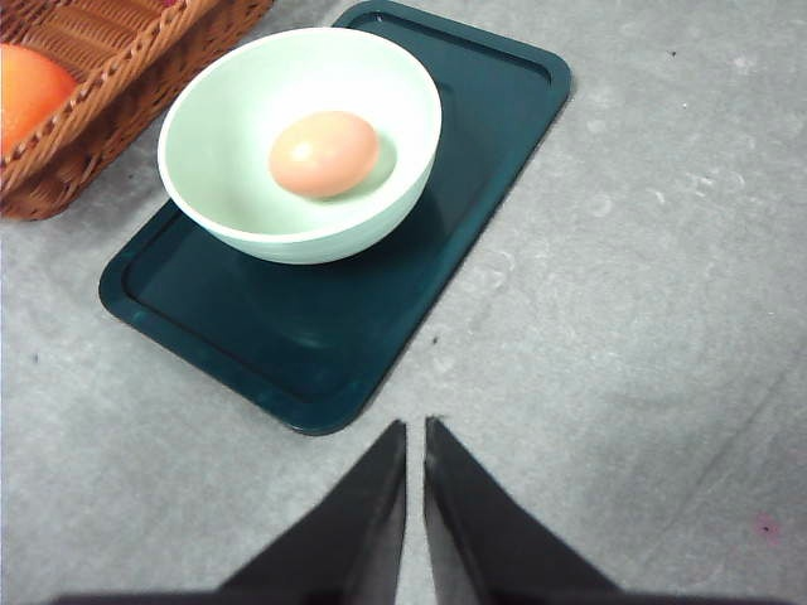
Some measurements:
Could a parallel gripper set to 8 centimetres close around the green bowl? Return a boolean.
False
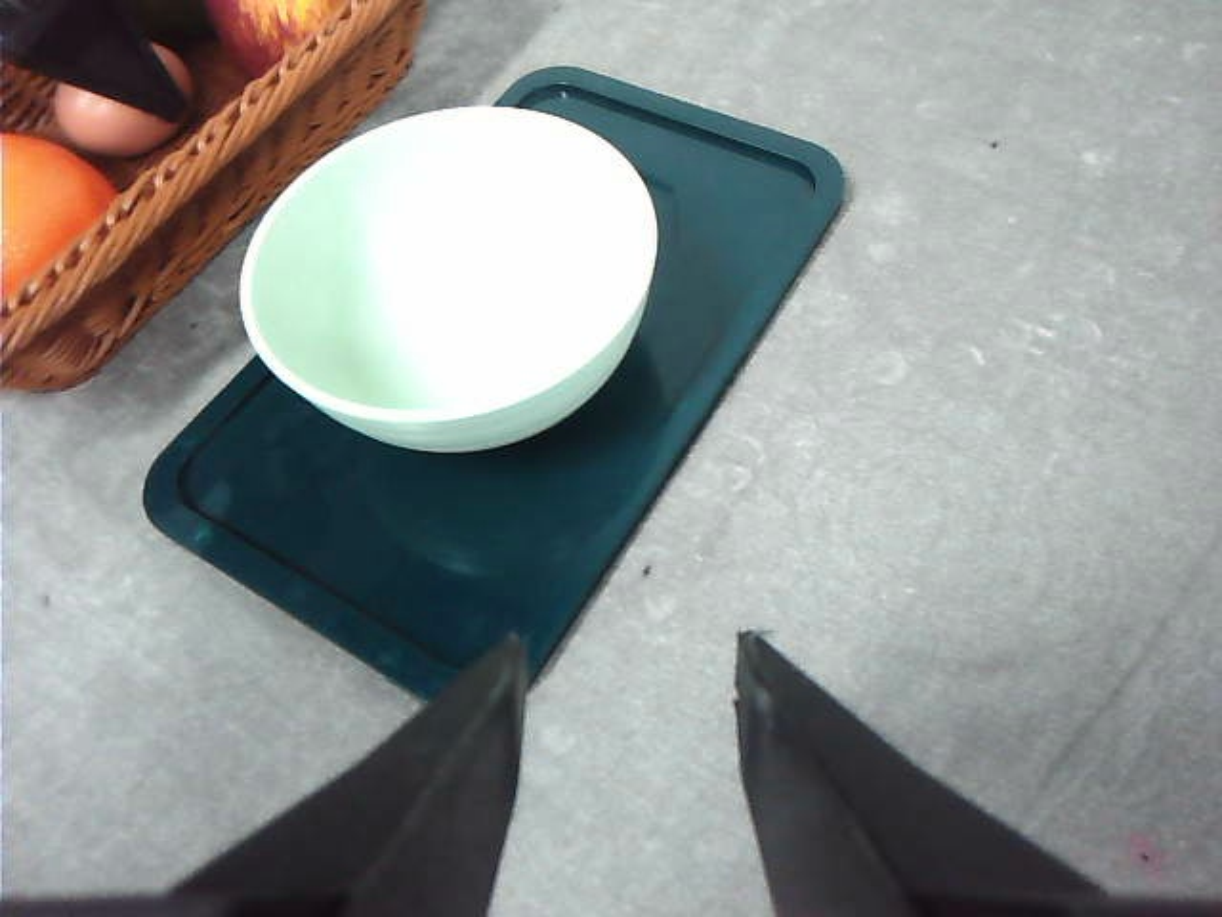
Could a parallel gripper set to 30 centimetres close around the bowl? Return a boolean.
True
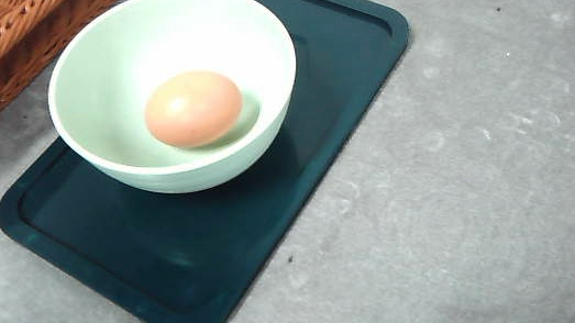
Could a parallel gripper set to 9 centimetres close around the tan egg? Return a boolean.
True
